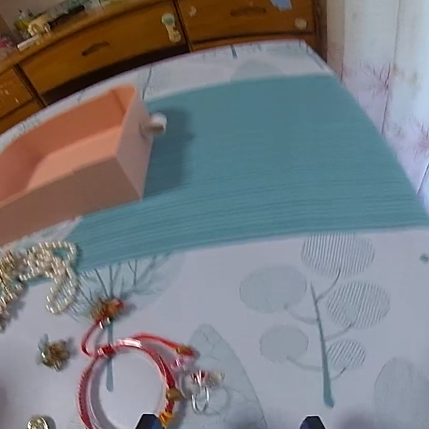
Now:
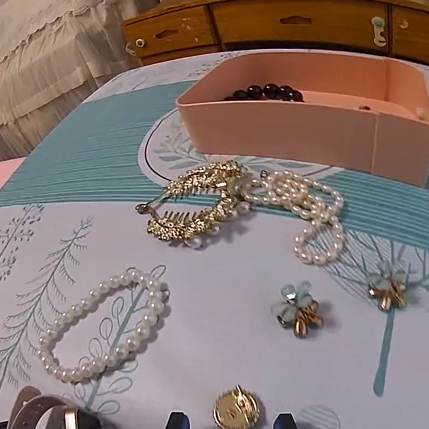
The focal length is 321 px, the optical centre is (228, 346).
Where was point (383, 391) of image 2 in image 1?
[113, 386]
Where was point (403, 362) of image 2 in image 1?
[123, 359]
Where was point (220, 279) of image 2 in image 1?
[15, 348]
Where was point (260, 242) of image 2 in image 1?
[32, 310]
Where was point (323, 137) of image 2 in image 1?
[55, 204]
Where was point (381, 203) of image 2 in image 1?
[105, 235]
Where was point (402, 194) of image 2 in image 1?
[123, 217]
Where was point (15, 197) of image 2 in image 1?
out of view
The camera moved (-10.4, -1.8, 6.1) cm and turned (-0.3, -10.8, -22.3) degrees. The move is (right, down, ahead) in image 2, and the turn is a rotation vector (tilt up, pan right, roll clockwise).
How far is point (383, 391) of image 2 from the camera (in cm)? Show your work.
Match in image 1: (113, 386)
Lens distortion: too large to triangulate
Depth by eye ≈ 12.6 cm
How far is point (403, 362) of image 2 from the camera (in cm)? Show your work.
Match in image 1: (123, 359)
Lens distortion: too large to triangulate
Depth by eye ≈ 12.9 cm
